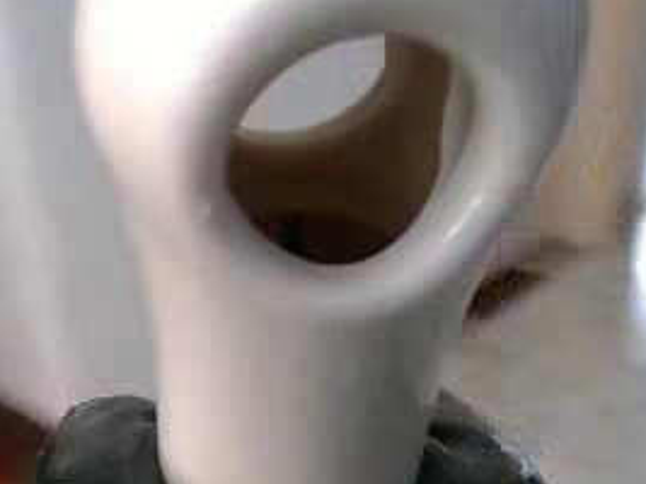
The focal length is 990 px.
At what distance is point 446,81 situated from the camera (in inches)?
2.68

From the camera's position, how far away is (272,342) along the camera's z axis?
2.52 inches

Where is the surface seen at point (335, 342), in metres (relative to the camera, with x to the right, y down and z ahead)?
(0.001, 0.007, 0.064)

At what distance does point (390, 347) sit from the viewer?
0.066m

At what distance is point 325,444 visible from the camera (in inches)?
2.70

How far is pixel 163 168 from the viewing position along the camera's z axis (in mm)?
61

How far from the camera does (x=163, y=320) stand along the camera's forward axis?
0.068m

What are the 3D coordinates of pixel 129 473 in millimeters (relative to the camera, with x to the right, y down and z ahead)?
(-15, 18, 76)

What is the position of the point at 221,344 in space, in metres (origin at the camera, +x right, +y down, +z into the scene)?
(-0.007, 0.007, 0.065)

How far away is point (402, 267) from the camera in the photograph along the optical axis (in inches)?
2.56

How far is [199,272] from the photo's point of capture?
0.207 feet

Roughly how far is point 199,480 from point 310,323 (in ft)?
0.058

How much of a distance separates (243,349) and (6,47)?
87.2 cm

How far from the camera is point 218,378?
0.067 metres
